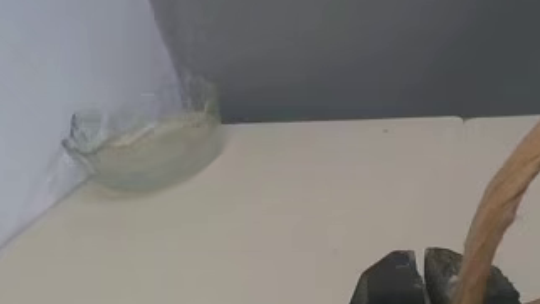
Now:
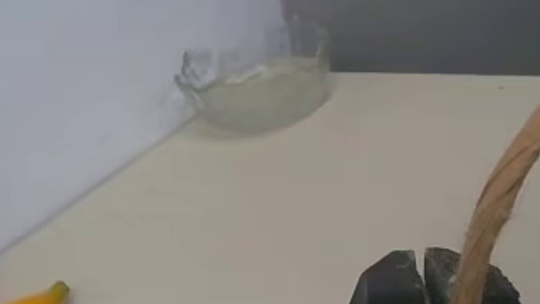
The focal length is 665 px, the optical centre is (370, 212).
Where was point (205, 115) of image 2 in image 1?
[96, 177]
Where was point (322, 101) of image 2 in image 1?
[215, 155]
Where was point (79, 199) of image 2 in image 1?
out of view
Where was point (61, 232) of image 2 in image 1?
out of view
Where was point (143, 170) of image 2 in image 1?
[33, 239]
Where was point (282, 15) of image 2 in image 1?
[173, 70]
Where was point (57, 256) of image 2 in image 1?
out of view
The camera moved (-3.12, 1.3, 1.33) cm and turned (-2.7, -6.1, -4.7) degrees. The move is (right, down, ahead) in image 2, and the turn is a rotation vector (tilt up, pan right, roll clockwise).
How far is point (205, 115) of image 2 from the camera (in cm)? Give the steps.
In image 1: (96, 177)
Lens distortion: small
With the camera's turn undone = (96, 177) rotated by (2.7, 6.1, 4.7) degrees = (179, 129)
Parallax in x = 179 - 205 = -26 px
Pixels from centre = 179 - 370 = -191 px
Depth = (focal length * move right - pixels from centre * move ahead) / parallax = (665 * (-3.12) - (-191) * 1.33) / (-26) = (-2074.8 - (-254.03)) / (-26) = -1820.77 / (-26) = 70.0 cm
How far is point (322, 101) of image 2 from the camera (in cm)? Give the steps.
In image 1: (215, 155)
Lens distortion: small
With the camera's turn undone = (215, 155) rotated by (2.7, 6.1, 4.7) degrees = (294, 115)
Parallax in x = 294 - 322 = -28 px
Pixels from centre = 294 - 370 = -76 px
Depth = (focal length * move right - pixels from centre * move ahead) / parallax = (665 * (-3.12) - (-76) * 1.33) / (-28) = (-2074.8 - (-101.08)) / (-28) = -1973.72 / (-28) = 70.5 cm
